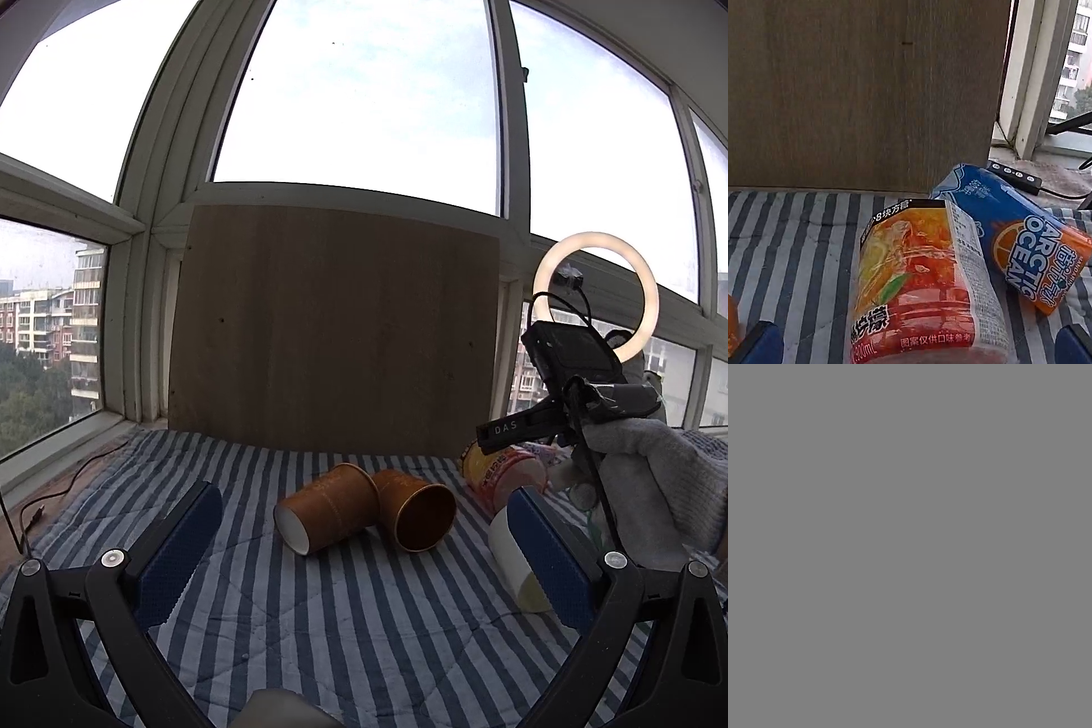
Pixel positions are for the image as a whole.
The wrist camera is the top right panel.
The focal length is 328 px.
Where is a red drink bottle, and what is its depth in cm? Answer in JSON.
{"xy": [926, 302], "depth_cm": 14.7}
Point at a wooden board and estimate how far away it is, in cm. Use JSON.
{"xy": [789, 22], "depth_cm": 23.0}
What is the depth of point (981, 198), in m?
0.231
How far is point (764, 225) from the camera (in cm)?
27.5
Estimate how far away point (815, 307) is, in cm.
22.7
